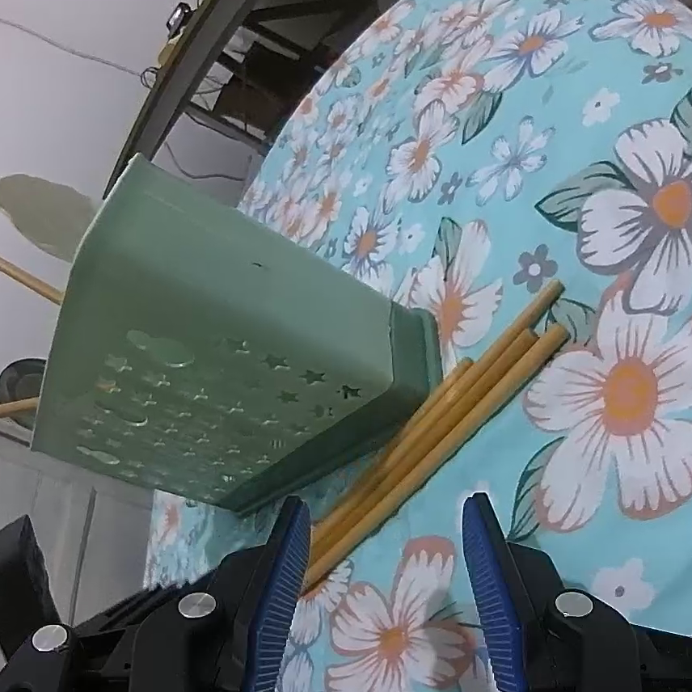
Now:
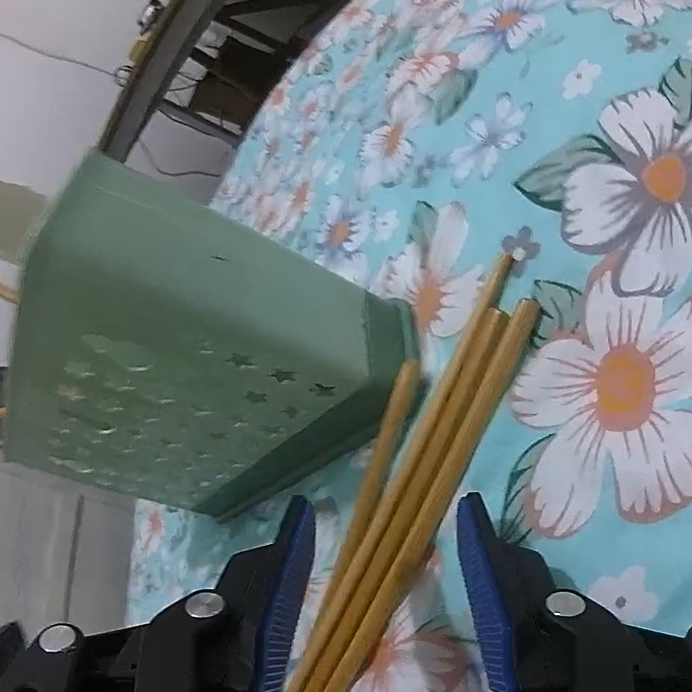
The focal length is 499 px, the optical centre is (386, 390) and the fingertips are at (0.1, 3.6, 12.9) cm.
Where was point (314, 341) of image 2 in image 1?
[343, 346]
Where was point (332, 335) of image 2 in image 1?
[360, 341]
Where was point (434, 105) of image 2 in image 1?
[460, 125]
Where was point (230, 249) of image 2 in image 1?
[268, 256]
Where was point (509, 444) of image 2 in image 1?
[522, 445]
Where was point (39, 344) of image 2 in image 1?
[79, 340]
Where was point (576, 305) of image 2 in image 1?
[590, 321]
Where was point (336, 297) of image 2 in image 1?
[365, 306]
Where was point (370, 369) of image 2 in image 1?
[394, 374]
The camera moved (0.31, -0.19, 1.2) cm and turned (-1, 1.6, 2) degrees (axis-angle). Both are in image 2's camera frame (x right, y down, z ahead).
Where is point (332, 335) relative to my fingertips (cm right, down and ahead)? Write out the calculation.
Match in image 1: (360, 341)
Lens distortion: small
Without the rotation = (360, 341) rotated by (1, -1.6, -2) degrees = (344, 333)
Parallax in x = 344 - 332 = 12 px
Pixels from centre = 344 - 386 = -42 px
Depth = (focal length * move right - pixels from centre * move ahead) / parallax = (499 * 0.31 - (-42) * 1.2) / 12 = (154.69 - (-50.4)) / 12 = 205.09 / 12 = 17.1 cm
Right of the camera = (x - centre x) * depth / focal length = (332 - 386) * 17.1 / 499 = -1.9 cm
Down from the camera = (y - centre y) * depth / focal length = (335 - 390) * 17.1 / 499 = -1.9 cm
From the fingertips = (right, down, depth) - fingertips = (-1.9, -1.9, 17.1) - (0.1, 3.6, 12.9) = (-2.0, -5.5, 4.2) cm
Would closing now pinch that exact spot? no
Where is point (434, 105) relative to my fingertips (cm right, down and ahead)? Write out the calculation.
Match in image 1: (460, 125)
Lens distortion: too large to triangulate
Depth: about 21.9 cm
Right of the camera: about 2.4 cm
Down from the camera: about -14.2 cm
From the fingertips = (right, down, depth) - fingertips = (2.4, -14.2, 21.9) - (0.1, 3.6, 12.9) = (2.3, -17.8, 9.0) cm
Would closing now pinch that exact spot? no
